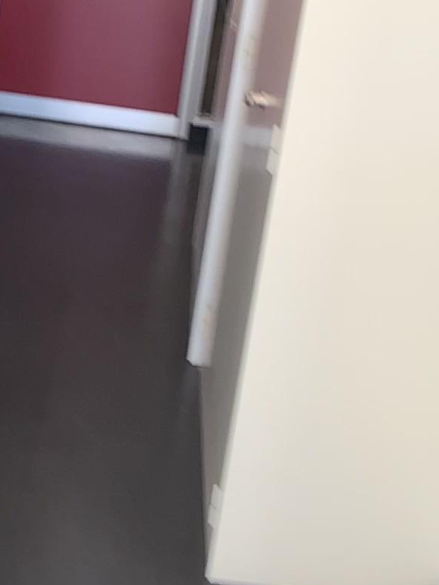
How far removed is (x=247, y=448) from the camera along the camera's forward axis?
101 inches

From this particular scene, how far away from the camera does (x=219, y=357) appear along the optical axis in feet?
10.2

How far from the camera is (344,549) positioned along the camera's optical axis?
266 centimetres

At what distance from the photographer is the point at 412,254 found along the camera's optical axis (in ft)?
7.89

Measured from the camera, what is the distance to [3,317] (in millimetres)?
3712

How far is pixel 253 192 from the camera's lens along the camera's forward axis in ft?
8.29

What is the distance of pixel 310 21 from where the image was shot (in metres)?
2.22

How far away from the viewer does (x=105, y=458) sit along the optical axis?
9.95ft

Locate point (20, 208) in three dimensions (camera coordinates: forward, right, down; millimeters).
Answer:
(4584, -758, -317)

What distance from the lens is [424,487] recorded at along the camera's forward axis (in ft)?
8.55
